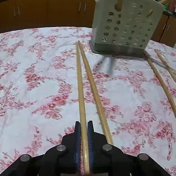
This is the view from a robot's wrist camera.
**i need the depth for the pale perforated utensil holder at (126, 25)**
approximately 20 centimeters

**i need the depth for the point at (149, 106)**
approximately 16 centimeters

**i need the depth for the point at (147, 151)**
approximately 12 centimeters

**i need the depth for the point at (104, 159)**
approximately 7 centimeters

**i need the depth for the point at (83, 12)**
approximately 114 centimeters

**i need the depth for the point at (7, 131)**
approximately 11 centimeters

